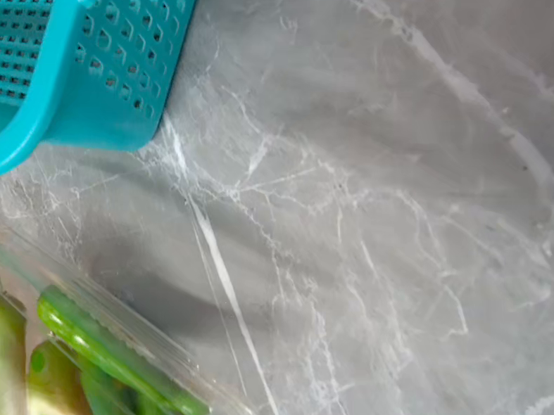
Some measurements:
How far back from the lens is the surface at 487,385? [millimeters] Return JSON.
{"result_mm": 185}
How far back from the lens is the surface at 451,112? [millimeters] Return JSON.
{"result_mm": 210}
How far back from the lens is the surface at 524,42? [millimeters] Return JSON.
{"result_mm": 206}
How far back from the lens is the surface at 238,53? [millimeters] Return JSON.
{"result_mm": 253}
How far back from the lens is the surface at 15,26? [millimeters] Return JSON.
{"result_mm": 330}
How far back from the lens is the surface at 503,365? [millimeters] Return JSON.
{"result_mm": 185}
